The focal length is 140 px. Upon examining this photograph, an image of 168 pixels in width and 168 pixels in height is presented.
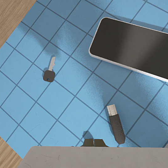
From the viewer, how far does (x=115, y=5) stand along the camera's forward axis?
23.3 centimetres

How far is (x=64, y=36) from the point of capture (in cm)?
24.1

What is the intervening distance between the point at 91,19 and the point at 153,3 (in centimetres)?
10.3

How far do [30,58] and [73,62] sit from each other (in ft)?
0.268

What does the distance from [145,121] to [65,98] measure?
0.422 ft

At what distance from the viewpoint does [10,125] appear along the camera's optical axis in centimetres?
23.5

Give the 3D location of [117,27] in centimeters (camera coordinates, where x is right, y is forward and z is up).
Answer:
(5.4, 21.9, 9.1)

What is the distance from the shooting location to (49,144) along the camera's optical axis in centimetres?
22.0

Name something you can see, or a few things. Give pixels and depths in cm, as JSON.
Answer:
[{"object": "key", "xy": [50, 72], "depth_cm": 23.3}, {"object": "phone", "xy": [142, 49], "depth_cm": 20.8}, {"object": "plug", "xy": [116, 125], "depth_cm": 19.7}]

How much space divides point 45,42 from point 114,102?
160 millimetres

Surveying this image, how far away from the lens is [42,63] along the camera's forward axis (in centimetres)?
24.1

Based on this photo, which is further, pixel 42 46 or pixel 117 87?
pixel 42 46

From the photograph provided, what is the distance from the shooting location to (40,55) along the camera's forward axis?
244mm

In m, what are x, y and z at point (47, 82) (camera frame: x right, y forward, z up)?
(-0.062, 0.235, 0.003)

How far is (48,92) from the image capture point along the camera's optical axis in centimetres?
23.2

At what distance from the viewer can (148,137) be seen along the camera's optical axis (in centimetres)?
19.8

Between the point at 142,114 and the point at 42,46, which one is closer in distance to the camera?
the point at 142,114

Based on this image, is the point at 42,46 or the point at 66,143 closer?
the point at 66,143
